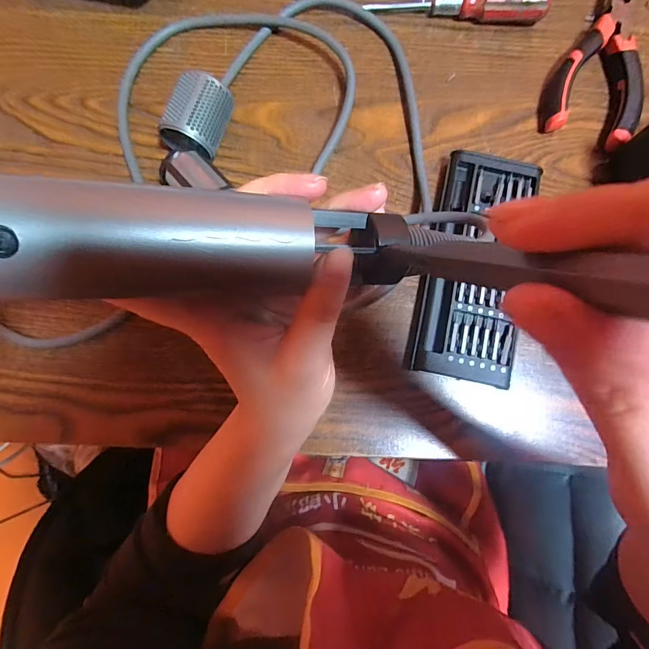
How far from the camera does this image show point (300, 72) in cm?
29.1

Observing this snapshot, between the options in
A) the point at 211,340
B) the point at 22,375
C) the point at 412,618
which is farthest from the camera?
the point at 22,375

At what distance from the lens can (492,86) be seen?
0.292 meters

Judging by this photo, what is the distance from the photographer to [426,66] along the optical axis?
11.46 inches

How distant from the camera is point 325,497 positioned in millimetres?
360

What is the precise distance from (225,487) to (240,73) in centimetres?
28.3

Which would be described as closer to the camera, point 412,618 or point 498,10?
point 412,618

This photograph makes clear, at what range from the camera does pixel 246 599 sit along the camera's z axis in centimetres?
25.4

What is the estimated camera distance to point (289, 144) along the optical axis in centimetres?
28.4

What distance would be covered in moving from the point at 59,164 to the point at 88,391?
0.159m

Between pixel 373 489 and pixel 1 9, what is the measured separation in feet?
1.596

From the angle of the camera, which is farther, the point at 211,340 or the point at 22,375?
the point at 22,375

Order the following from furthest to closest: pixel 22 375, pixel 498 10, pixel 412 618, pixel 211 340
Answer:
1. pixel 498 10
2. pixel 22 375
3. pixel 412 618
4. pixel 211 340

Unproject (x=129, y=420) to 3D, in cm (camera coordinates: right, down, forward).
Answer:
(-12.9, 6.4, 26.4)

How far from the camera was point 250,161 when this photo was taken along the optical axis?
281mm

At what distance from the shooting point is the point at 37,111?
0.281 meters

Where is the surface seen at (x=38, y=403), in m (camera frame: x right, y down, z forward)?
(-0.184, 0.051, 0.257)

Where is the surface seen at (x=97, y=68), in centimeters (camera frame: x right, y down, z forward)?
(-16.4, -18.6, 28.6)

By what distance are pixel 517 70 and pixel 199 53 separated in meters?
0.238

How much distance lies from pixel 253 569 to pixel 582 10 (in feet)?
1.564

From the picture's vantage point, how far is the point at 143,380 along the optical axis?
0.867 feet

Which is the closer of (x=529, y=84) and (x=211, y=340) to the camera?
(x=211, y=340)

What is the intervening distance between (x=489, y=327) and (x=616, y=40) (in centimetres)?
23.4
